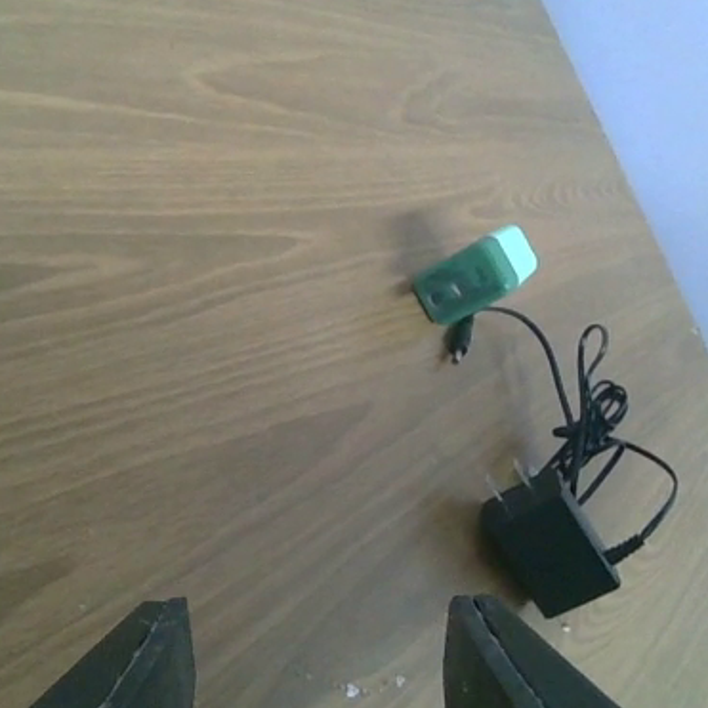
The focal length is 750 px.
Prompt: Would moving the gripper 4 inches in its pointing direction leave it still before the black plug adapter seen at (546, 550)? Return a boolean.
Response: true

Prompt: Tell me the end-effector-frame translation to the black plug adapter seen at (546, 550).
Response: 3.6 inches to the right, then 4.7 inches down, then 6.6 inches forward

